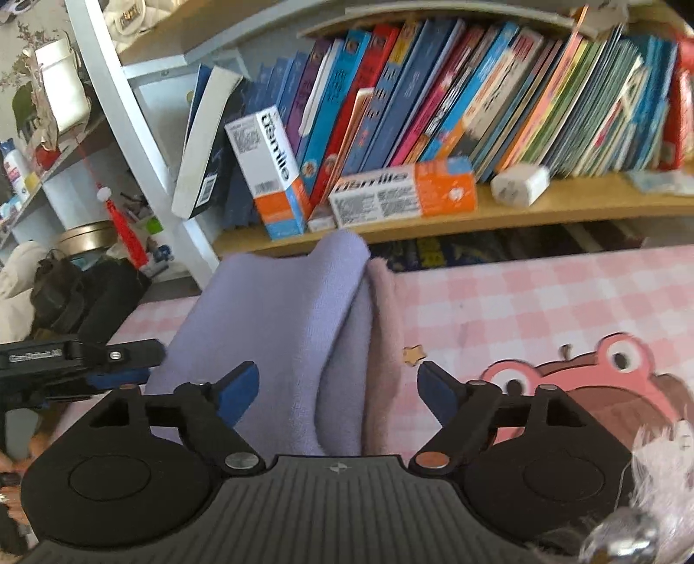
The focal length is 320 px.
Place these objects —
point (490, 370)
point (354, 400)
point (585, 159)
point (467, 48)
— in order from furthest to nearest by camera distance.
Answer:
point (585, 159)
point (467, 48)
point (490, 370)
point (354, 400)

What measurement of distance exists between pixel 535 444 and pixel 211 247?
431 millimetres

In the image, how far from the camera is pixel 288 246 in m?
0.36

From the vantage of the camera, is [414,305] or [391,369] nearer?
[391,369]

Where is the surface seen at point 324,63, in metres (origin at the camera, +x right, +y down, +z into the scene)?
(-0.011, -0.232, 0.275)

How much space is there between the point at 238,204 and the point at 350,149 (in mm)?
172

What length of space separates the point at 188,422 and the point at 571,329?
24.7 cm

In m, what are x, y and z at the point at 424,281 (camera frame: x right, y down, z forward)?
(0.082, -0.007, 0.294)

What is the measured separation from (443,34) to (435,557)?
36.0 cm

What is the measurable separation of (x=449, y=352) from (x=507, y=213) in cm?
14.9

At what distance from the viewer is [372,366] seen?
0.17 meters

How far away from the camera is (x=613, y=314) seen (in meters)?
0.18

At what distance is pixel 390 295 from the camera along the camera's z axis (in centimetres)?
21.6

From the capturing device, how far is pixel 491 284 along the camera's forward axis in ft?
0.86

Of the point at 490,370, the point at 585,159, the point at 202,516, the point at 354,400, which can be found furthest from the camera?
the point at 585,159

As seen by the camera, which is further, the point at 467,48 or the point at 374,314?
the point at 467,48

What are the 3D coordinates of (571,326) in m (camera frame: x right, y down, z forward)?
(0.178, 0.028, 0.197)

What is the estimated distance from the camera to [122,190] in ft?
2.15

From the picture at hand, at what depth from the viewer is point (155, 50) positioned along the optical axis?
25.6 cm

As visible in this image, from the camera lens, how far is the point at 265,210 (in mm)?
345

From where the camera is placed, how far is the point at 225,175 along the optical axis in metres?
0.36

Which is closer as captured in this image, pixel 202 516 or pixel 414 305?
pixel 202 516

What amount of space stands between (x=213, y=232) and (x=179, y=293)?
118mm
